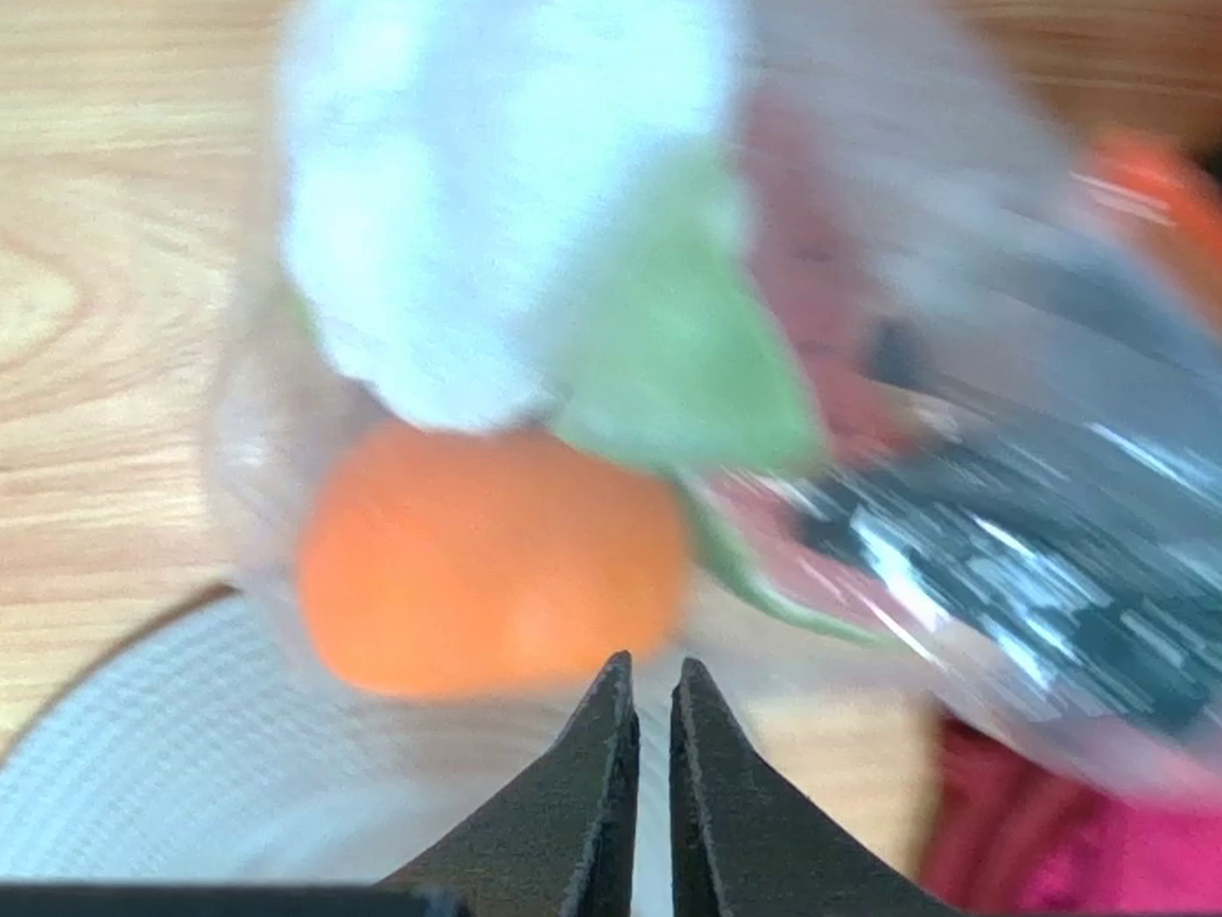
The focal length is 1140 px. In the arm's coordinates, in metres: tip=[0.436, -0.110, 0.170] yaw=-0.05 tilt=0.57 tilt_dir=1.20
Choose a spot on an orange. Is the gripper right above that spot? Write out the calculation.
Orange: pixel (494, 563)
Going straight down, the gripper lands at: (541, 412)
Error right in the image ≈ -0.017 m
Error up in the image ≈ -0.015 m
Image right, in the arm's axes = (cos(yaw), sin(yaw)) = (cos(-0.05), sin(-0.05)) = (0.999, -0.050)
Image up, in the arm's axes = (-sin(yaw), cos(yaw)) = (0.050, 0.999)
Move = error right × image right + error up × image up = -0.017 × (0.999, -0.050) + (-0.015) × (0.050, 0.999) = (-0.018, -0.014) m
New position = tip + move = (0.436, -0.110) + (-0.018, -0.014) = (0.418, -0.124) m
Distance to move = √((-0.018)² + (-0.014)²) = 0.023 m
Lined up (within 0.02 m)? 0.023 ≥ 0.02, so no
